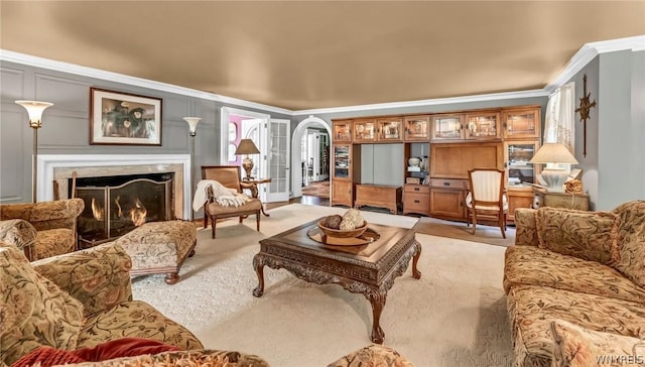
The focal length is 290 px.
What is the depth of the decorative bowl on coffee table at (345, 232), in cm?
228.3
